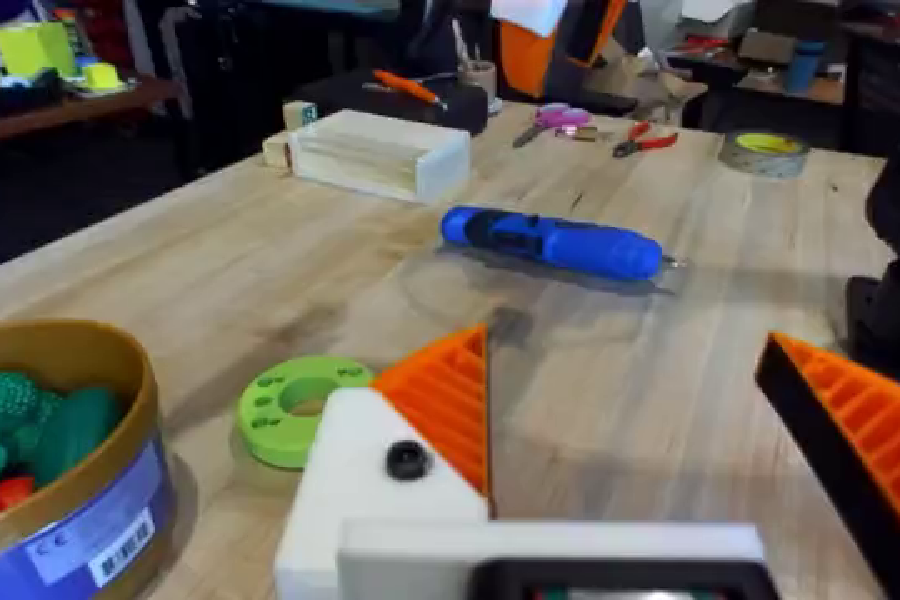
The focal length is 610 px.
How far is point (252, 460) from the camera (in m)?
0.365
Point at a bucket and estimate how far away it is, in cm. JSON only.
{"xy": [114, 499], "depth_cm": 25.2}
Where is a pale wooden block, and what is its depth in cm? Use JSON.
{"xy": [379, 154], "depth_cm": 68.7}
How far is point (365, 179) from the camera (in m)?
0.703
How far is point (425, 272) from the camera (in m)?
0.553
